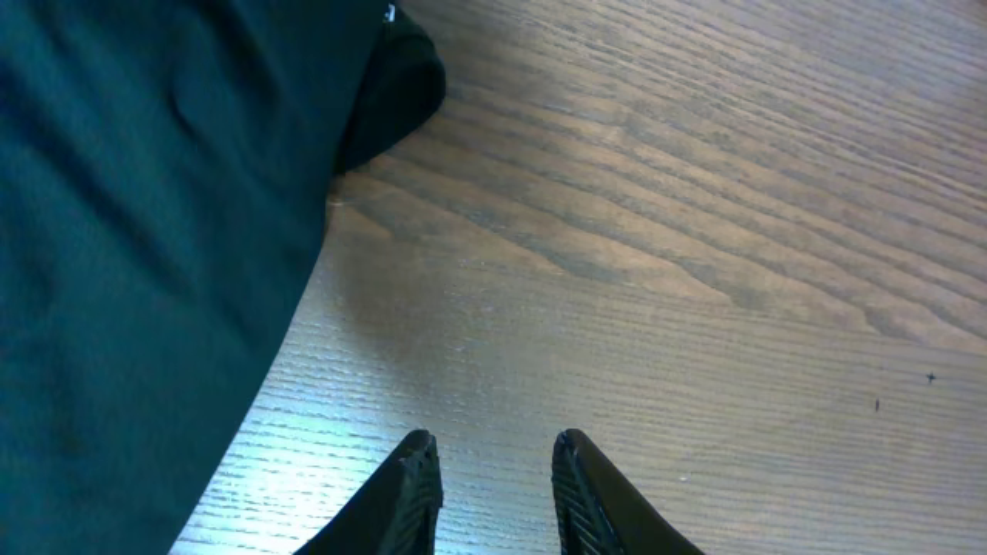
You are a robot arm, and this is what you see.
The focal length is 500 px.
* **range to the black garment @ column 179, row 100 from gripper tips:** 0.151 m
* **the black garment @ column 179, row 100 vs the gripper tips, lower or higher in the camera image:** higher
